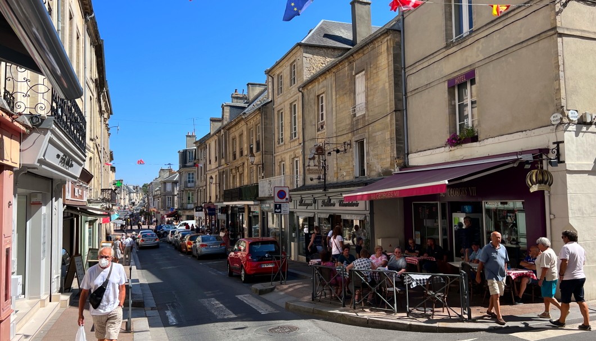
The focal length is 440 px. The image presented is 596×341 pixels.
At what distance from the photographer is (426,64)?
1309cm

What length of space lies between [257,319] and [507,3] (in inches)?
360

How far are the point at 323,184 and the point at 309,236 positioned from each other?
261cm

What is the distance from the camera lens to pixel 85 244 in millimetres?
19781

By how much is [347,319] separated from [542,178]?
483 centimetres

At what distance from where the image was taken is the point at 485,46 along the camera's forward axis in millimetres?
10938

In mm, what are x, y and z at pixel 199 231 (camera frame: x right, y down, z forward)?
(-8698, 5433, 39000)

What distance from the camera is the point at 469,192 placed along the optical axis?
1124cm

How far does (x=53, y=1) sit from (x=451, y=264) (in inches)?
481

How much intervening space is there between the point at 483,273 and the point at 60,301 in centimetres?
976

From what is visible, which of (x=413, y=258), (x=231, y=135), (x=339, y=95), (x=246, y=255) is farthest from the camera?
(x=231, y=135)

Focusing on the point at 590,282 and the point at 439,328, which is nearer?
the point at 439,328

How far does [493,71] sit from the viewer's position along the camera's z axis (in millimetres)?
10719

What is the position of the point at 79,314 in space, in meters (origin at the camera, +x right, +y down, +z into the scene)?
(-2.94, 1.94, 5.91)

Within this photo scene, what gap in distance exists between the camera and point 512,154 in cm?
991

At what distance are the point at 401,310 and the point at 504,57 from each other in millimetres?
6388

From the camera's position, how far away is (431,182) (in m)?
9.83

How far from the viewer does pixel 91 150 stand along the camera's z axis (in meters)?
20.5

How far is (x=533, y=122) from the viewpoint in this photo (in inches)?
379

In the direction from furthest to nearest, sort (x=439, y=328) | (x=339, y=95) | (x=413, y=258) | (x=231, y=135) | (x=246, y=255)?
(x=231, y=135)
(x=339, y=95)
(x=246, y=255)
(x=413, y=258)
(x=439, y=328)

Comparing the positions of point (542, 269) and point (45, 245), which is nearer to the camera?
point (542, 269)

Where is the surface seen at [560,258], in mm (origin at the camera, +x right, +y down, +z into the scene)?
(4430, 1478, 7414)

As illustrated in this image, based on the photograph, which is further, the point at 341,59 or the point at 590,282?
the point at 341,59
